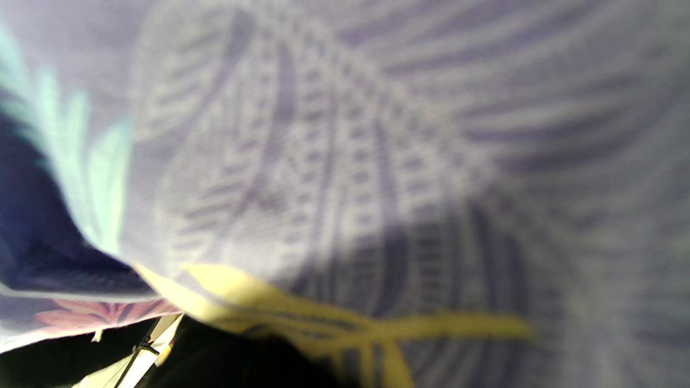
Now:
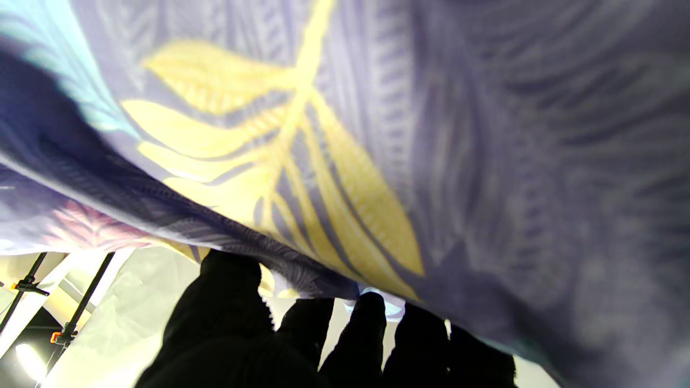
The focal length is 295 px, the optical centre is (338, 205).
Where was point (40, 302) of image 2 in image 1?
[149, 361]
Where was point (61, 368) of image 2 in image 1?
out of view
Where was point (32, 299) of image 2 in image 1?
[144, 358]
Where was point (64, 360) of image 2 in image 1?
out of view
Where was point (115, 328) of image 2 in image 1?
out of view
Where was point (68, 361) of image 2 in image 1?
out of view
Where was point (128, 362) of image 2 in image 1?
out of view
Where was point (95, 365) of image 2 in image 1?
out of view
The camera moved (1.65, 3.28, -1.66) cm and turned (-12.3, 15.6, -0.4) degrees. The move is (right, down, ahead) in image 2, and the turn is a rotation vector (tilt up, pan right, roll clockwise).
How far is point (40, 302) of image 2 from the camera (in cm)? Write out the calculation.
Match in image 1: (149, 361)
Lens distortion: too large to triangulate
Estimated depth ≈ 111.8 cm
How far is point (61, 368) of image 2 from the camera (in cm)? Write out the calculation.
Match in image 1: out of view, so can't triangulate
Estimated depth ≈ 78.1 cm
